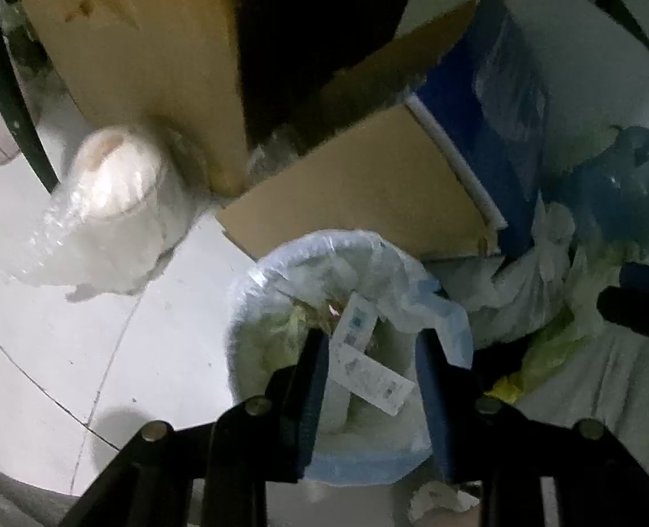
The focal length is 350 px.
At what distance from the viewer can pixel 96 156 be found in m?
0.397

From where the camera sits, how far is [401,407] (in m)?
0.381

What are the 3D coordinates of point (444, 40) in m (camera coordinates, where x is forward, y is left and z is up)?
(0.377, -0.151, 0.297)

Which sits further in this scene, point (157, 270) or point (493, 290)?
point (157, 270)

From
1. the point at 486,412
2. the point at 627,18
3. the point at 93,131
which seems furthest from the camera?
the point at 93,131

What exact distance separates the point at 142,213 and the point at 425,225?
38.1 centimetres

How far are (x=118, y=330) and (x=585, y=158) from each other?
2.946 feet

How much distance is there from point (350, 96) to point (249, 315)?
0.403m

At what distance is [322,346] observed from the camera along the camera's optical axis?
120 millimetres

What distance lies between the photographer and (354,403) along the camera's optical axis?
42.0 cm

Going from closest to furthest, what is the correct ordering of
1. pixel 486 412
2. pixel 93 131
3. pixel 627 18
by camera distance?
pixel 486 412 < pixel 627 18 < pixel 93 131

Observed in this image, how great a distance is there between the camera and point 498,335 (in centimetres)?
39.5

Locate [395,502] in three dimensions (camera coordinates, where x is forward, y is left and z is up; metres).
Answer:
(0.475, -0.104, -0.398)

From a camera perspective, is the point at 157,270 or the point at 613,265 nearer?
the point at 613,265

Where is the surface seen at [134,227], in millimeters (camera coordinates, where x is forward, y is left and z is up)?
(449, 274, 48)

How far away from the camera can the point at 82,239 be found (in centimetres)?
39.0

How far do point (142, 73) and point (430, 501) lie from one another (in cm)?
72.5

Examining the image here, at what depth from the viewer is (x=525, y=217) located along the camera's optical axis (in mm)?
277

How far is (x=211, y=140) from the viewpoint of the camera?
0.493 meters

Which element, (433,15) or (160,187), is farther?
(160,187)

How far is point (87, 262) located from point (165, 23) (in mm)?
337

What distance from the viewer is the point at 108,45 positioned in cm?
32.6

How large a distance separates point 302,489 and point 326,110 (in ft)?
2.112
